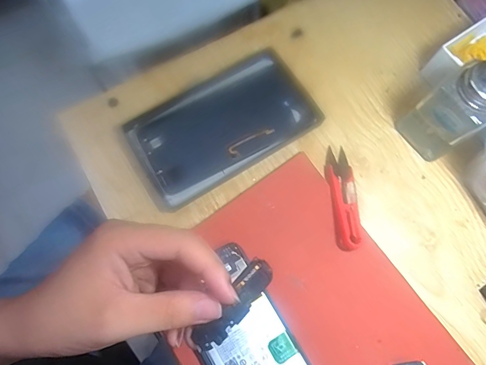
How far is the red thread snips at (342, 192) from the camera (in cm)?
34.1
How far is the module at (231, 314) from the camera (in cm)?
23.3
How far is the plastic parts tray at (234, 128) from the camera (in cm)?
35.9
